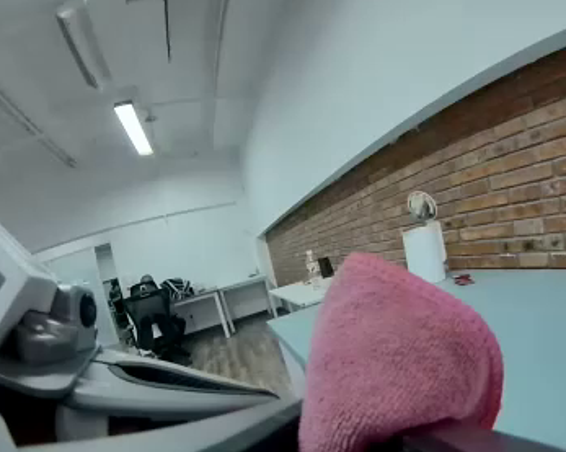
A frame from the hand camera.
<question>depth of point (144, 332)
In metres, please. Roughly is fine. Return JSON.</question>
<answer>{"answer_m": 2.5}</answer>
